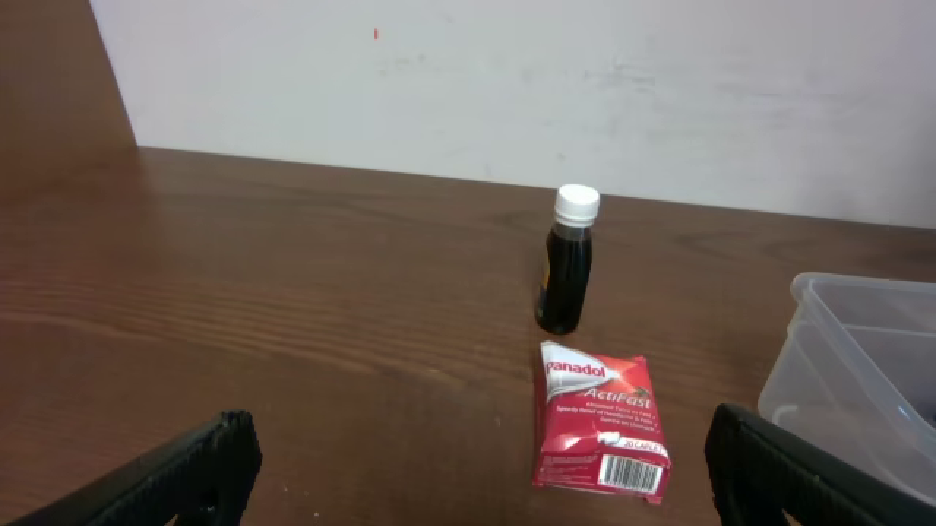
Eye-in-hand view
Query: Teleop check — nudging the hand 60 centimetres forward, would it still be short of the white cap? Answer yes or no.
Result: No.
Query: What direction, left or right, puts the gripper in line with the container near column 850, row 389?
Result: right
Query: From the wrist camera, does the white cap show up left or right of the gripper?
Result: right
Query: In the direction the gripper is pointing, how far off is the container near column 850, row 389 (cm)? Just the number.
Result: 10.2
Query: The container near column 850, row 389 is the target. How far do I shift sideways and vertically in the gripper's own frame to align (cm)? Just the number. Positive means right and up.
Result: [17.8, -7.8]
